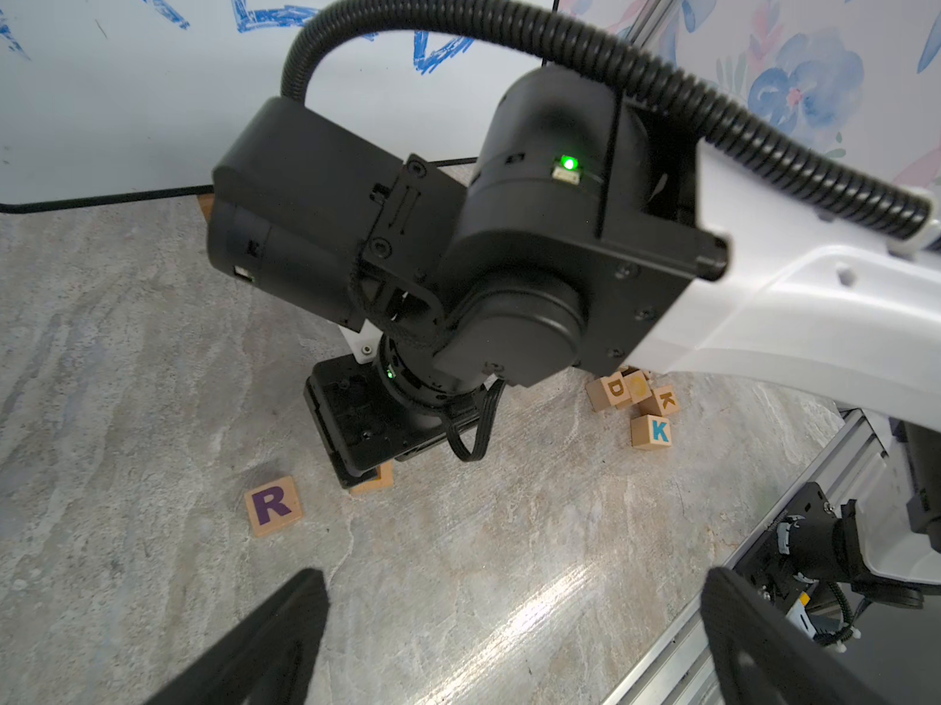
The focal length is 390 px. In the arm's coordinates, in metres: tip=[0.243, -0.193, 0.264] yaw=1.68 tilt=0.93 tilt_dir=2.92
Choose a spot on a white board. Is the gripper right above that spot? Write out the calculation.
White board: pixel (111, 94)
Going straight down, the gripper lands at: (387, 549)
Offset right in the picture ≈ -0.198 m
Offset up in the picture ≈ 0.235 m
Picture right, in the arm's axes = (cos(yaw), sin(yaw)) = (cos(1.68), sin(1.68)) = (-0.109, 0.994)
Picture up, in the arm's axes = (-sin(yaw), cos(yaw)) = (-0.994, -0.109)
Move = offset right × picture right + offset up × picture up = -0.198 × (-0.109, 0.994) + 0.235 × (-0.994, -0.109) = (-0.212, -0.222) m
New position = tip + move = (0.243, -0.193) + (-0.212, -0.222) = (0.031, -0.415) m
Length of the move = √((-0.212)² + (-0.222)²) = 0.307 m
Lined up (within 0.02 m)? 0.307 ≥ 0.02, so no
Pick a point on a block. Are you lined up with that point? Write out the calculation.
Block: pixel (272, 500)
Going straight down, the gripper lands at: (387, 549)
Offset right in the picture ≈ -0.081 m
Offset up in the picture ≈ 0.030 m
Picture right, in the arm's axes = (cos(yaw), sin(yaw)) = (cos(1.68), sin(1.68)) = (-0.109, 0.994)
Picture up, in the arm's axes = (-sin(yaw), cos(yaw)) = (-0.994, -0.109)
Move = offset right × picture right + offset up × picture up = -0.081 × (-0.109, 0.994) + 0.030 × (-0.994, -0.109) = (-0.021, -0.084) m
New position = tip + move = (0.243, -0.193) + (-0.021, -0.084) = (0.222, -0.277) m
Length of the move = √((-0.021)² + (-0.084)²) = 0.087 m
Lined up (within 0.02 m)? 0.087 ≥ 0.02, so no
